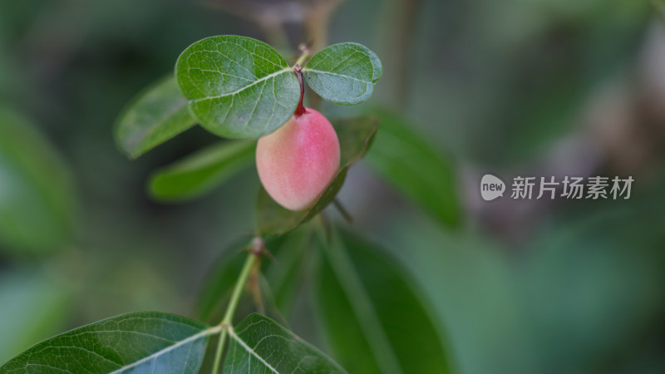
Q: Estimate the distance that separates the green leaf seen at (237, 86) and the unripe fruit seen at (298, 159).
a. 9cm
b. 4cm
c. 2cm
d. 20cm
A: c
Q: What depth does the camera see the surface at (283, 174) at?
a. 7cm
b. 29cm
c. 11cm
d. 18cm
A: d
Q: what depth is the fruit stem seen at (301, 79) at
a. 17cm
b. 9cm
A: a
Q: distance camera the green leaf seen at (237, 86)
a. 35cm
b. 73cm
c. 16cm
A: c
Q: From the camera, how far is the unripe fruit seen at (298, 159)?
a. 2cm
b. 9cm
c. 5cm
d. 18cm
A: d
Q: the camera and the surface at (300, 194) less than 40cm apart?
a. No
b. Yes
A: b
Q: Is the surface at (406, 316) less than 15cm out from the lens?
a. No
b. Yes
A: a
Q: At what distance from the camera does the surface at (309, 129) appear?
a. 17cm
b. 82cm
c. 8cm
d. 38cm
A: a
